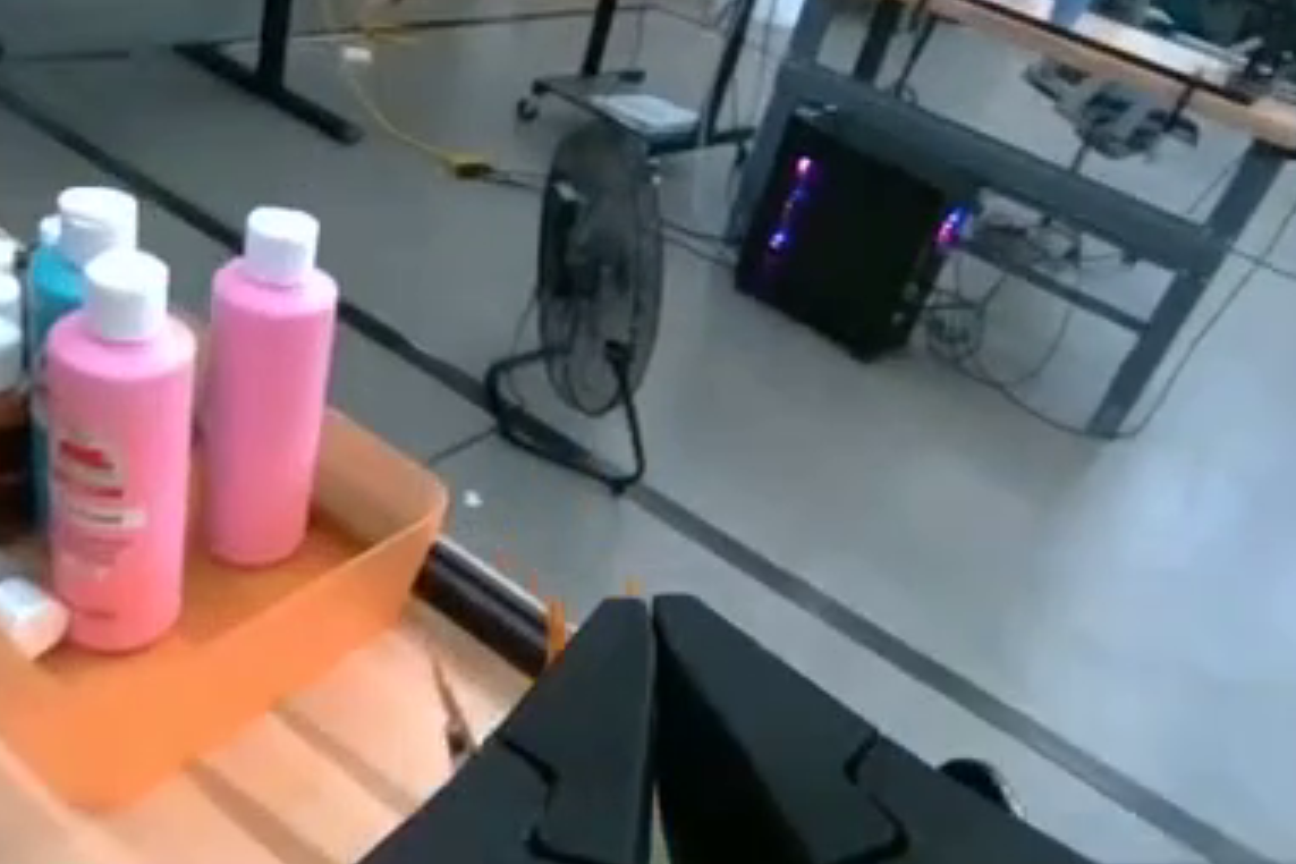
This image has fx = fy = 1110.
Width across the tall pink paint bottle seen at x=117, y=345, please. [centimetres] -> 4.6 centimetres.
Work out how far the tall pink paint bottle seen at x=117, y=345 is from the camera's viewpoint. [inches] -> 14.8 inches.
